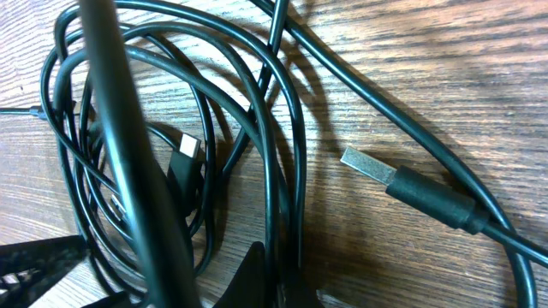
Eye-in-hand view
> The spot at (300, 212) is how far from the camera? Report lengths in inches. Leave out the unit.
3.4
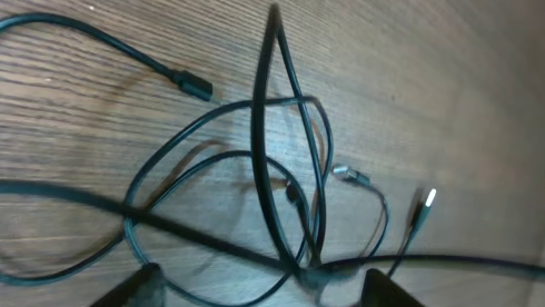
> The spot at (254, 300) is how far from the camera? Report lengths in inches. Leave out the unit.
9.1
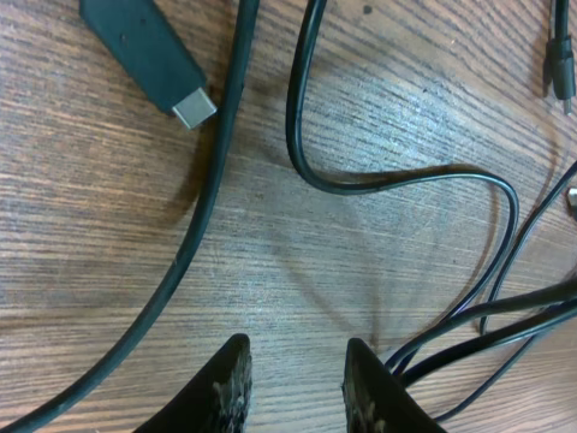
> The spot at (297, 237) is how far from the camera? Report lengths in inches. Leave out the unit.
4.9
